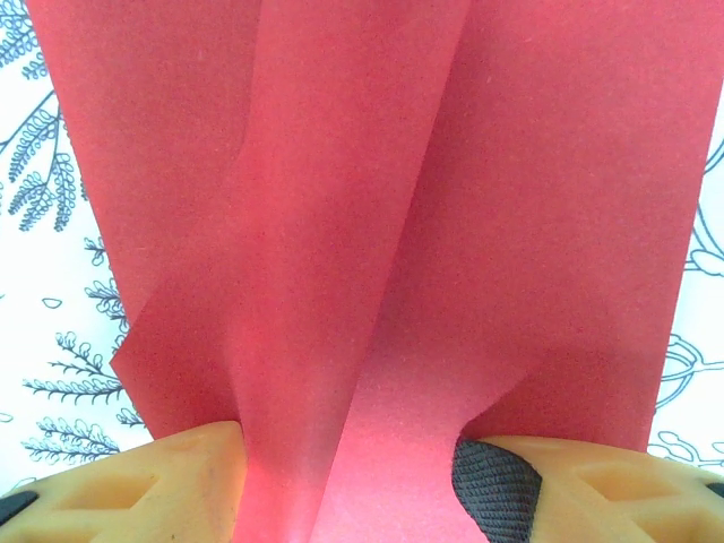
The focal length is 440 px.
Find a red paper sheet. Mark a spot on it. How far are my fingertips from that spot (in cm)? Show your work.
Where the fingertips would meet: pixel (370, 439), depth ≈ 9.3 cm
Red paper sheet: pixel (396, 223), depth ≈ 6.9 cm
Forward = object depth − fingertip depth = 6.9 − 9.3 = -2.4 cm
Right of the fingertips ≈ 0.4 cm
Down from the fingertips ≈ -4.3 cm
Total distance = √(forward² + right² + down²) = √((-2.4)² + 0.4² + (-4.3)²) = 4.9 cm
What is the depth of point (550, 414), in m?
0.079
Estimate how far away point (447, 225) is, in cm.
6.9
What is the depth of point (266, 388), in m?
0.082
